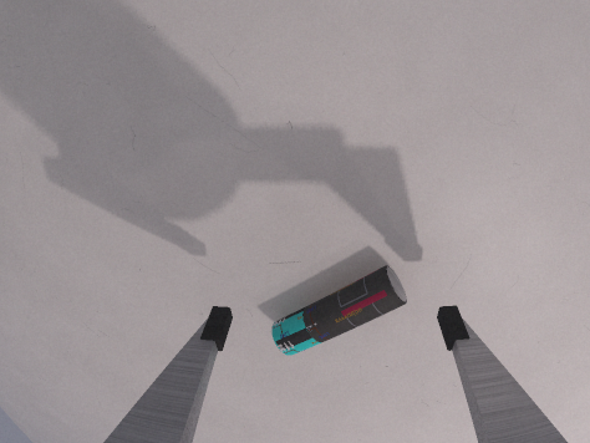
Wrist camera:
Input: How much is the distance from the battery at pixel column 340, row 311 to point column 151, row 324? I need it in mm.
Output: 131 mm
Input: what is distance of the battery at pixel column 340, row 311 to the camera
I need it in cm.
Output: 15.8 cm
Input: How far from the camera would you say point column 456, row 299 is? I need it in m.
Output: 0.171 m
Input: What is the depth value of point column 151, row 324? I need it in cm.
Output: 21.0 cm
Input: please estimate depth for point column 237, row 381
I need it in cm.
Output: 23.0 cm
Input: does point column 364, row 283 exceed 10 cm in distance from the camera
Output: yes
